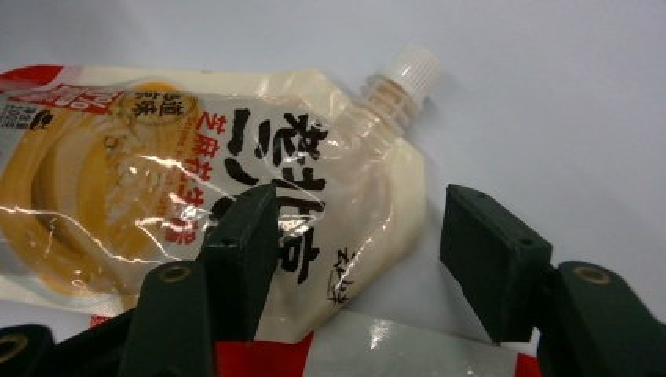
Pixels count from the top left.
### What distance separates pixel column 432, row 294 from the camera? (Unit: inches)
4.2 inches

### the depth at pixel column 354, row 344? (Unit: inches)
3.9 inches

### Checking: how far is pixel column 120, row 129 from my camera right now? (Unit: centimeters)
11.0 centimeters

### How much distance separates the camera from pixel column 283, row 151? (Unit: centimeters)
11.7 centimeters

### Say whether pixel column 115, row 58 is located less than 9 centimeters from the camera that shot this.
No

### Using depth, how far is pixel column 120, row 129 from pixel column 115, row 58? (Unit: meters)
0.056 meters

